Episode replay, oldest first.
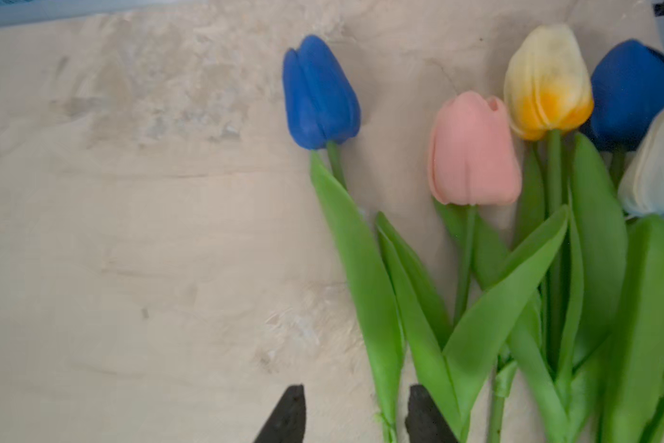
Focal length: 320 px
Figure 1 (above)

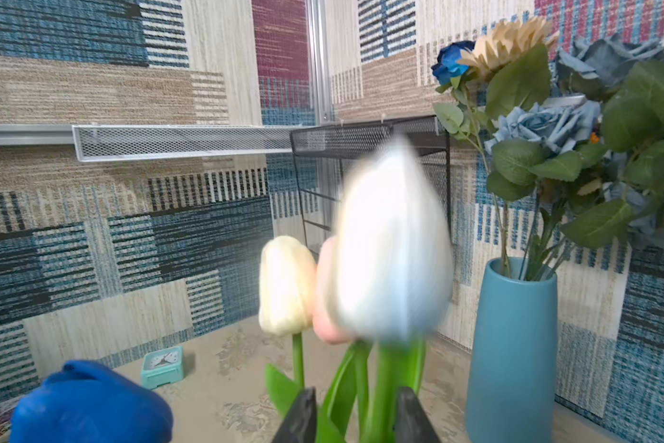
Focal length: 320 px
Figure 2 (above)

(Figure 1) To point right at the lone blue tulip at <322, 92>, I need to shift 1.3cm to the left and 7.3cm up.
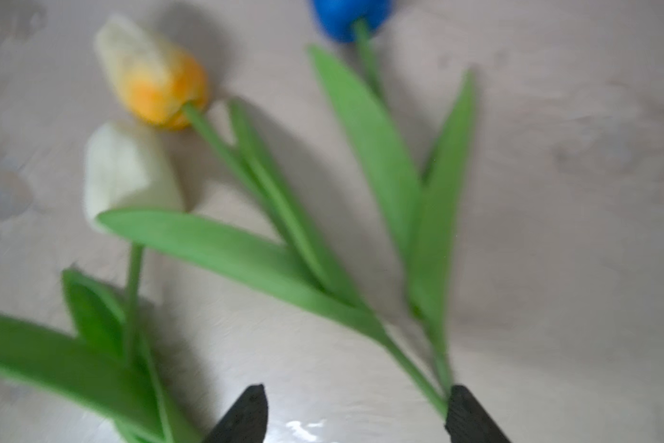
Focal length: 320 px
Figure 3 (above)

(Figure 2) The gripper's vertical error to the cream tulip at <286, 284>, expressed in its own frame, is 0.3cm up.
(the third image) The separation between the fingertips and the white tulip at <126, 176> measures 11.3cm.
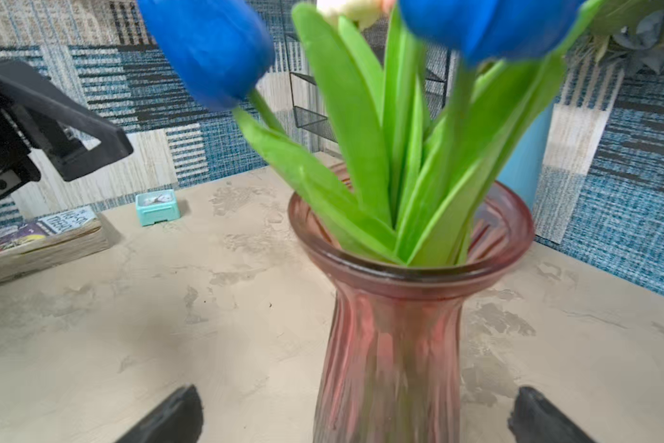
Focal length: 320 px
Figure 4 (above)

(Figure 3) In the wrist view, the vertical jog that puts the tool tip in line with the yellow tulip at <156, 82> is 7.8cm up.
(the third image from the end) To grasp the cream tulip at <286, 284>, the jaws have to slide left.
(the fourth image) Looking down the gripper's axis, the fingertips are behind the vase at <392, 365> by 3.8cm.
